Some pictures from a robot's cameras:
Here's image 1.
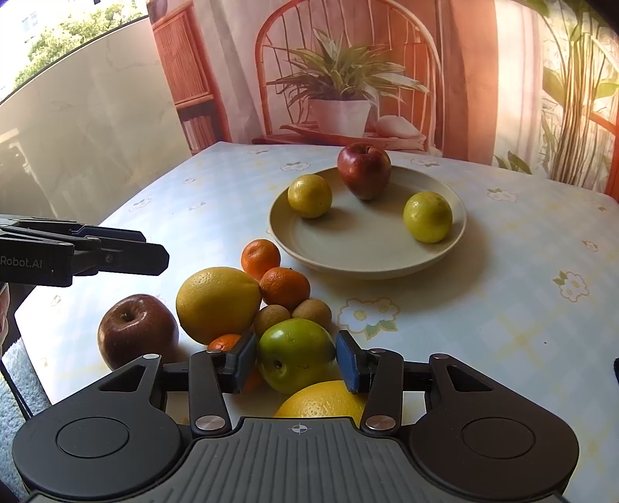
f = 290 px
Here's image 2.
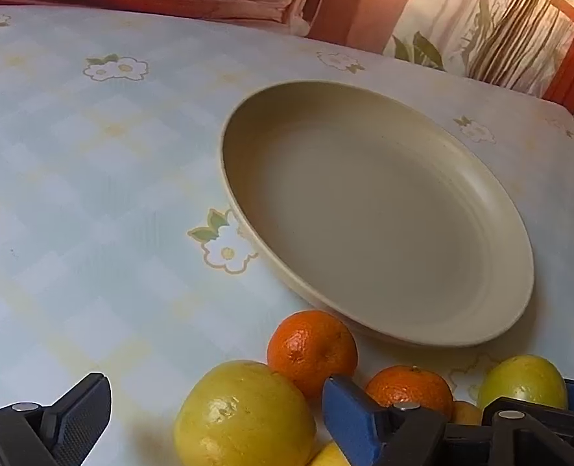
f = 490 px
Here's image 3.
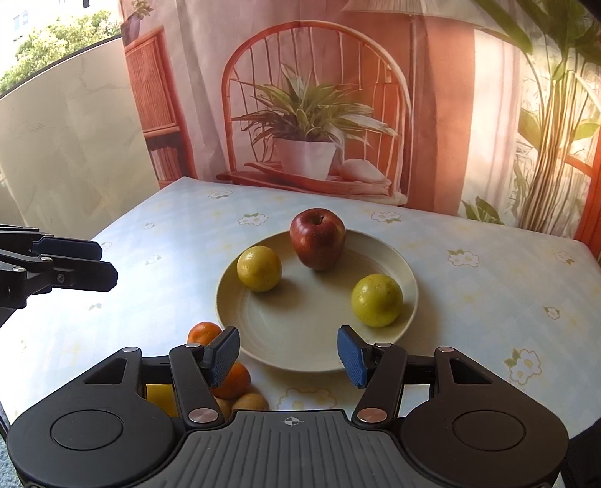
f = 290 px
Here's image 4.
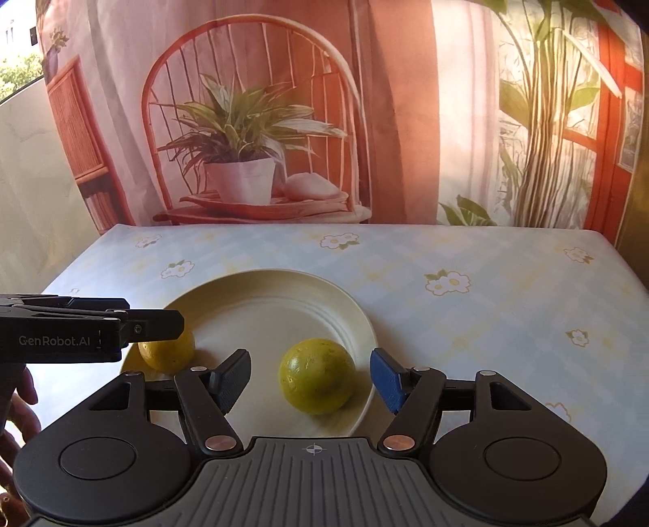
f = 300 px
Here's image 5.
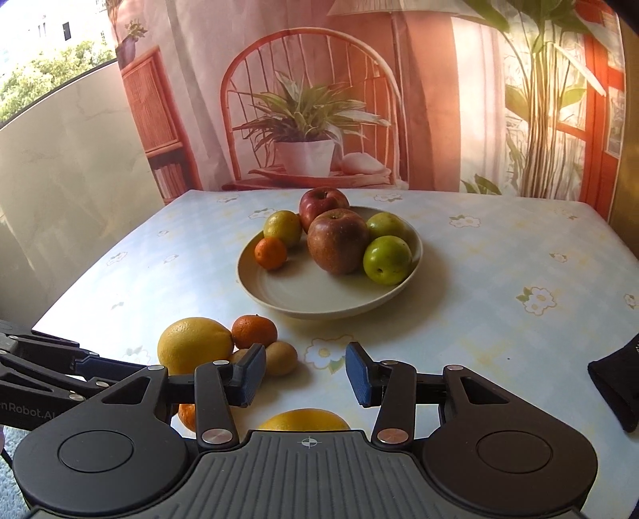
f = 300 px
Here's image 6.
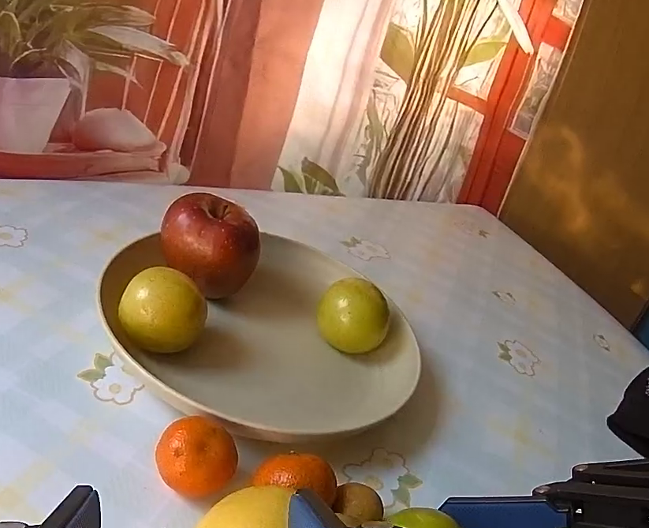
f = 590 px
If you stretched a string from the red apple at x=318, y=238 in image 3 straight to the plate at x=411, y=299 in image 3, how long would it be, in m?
0.109 m

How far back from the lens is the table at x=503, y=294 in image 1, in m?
0.193 m

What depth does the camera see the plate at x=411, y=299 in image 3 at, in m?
0.245 m

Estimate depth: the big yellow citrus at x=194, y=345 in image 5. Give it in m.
0.201 m

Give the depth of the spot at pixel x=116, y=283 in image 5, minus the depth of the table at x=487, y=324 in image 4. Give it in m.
0.174 m

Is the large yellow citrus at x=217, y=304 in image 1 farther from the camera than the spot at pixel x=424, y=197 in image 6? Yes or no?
no

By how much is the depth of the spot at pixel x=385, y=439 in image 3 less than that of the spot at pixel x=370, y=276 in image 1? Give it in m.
0.162 m

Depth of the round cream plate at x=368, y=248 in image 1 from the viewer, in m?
0.258 m

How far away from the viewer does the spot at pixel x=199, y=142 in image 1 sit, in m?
0.773 m

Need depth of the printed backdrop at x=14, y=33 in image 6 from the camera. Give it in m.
0.483 m

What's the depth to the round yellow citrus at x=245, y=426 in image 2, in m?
0.138 m

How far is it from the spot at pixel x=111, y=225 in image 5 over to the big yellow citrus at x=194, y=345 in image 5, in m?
1.015 m

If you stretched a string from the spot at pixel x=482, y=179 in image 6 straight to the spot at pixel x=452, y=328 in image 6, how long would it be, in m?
0.454 m

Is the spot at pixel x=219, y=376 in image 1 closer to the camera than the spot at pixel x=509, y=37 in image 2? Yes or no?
yes

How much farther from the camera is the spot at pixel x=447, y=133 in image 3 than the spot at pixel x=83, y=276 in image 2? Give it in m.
0.242 m

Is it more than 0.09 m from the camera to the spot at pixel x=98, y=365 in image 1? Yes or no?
yes

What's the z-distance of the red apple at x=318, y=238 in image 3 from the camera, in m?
0.288 m

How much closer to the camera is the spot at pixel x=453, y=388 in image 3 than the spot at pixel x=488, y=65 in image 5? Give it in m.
0.289 m

